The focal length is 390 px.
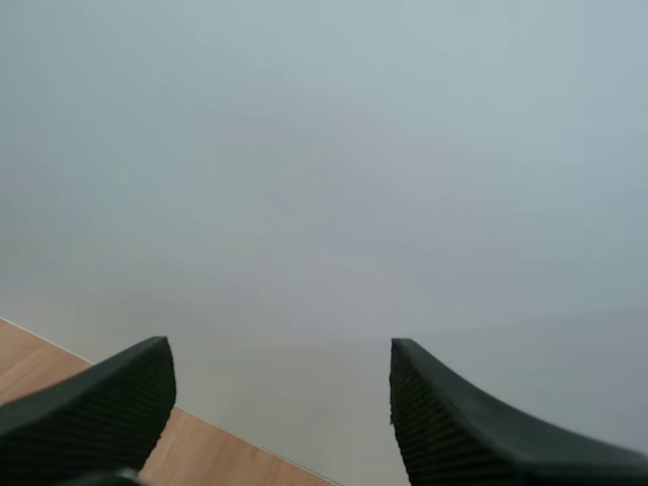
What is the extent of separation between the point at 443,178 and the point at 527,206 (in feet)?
0.26

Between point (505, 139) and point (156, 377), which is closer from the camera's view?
point (156, 377)

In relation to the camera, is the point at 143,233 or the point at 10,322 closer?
the point at 143,233

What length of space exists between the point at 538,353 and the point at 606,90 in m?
0.27

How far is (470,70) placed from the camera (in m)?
0.32

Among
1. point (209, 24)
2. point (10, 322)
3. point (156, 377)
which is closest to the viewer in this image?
point (156, 377)

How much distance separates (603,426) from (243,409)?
1.555ft

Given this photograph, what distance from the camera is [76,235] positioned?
538mm

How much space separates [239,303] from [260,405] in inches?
7.34

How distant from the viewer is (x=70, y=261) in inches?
22.32

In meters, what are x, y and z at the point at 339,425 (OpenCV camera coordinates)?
(0.019, 0.255, 0.558)

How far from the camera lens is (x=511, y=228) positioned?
37.1cm

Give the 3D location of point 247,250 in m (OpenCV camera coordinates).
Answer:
(-0.094, 0.004, 0.467)

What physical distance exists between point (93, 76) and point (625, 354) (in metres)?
0.63

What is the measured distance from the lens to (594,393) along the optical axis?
1.382 feet

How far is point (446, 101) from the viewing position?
33.9 cm

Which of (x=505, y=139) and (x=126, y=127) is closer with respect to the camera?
(x=505, y=139)

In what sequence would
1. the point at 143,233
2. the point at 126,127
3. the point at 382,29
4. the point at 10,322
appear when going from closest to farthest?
1. the point at 382,29
2. the point at 126,127
3. the point at 143,233
4. the point at 10,322

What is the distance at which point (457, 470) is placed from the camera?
7.0 cm

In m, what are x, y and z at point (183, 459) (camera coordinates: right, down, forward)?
(-0.216, 0.322, 0.589)

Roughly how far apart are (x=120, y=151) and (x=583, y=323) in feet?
1.76

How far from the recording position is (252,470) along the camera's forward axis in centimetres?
60.4

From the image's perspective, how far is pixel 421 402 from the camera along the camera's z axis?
0.09 m
